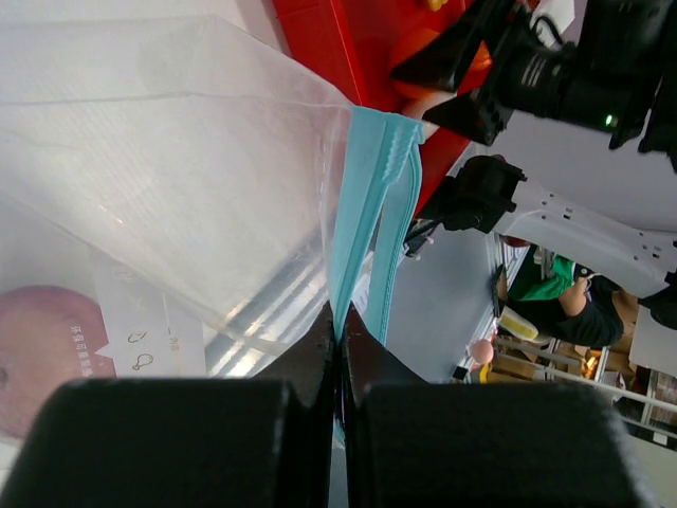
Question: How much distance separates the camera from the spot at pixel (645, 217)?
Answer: Approx. 30.4 inches.

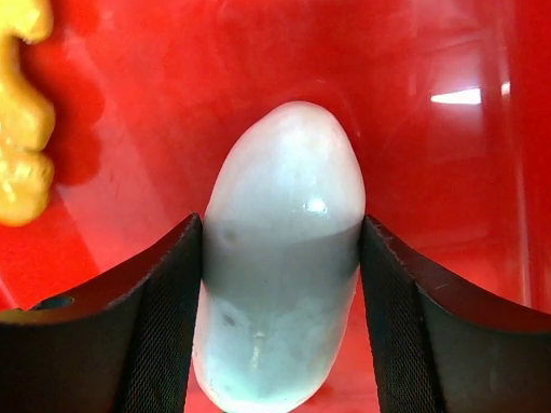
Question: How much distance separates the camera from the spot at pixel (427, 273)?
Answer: Approx. 3.4 inches.

